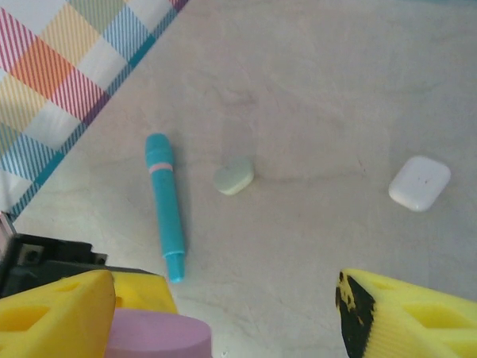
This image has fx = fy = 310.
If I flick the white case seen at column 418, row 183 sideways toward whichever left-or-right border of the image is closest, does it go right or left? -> right
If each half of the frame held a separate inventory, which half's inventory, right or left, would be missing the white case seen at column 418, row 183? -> left
